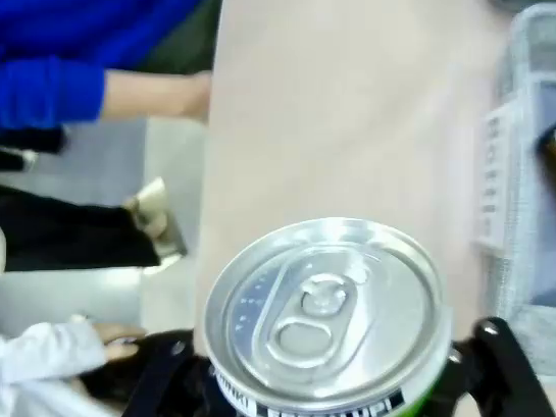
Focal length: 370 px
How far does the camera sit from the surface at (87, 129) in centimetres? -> Estimated at 193.7 cm.
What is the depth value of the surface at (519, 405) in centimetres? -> About 6.8 cm.
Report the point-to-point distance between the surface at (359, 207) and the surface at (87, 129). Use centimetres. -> 203.3 cm or so.
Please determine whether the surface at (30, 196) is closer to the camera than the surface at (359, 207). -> no
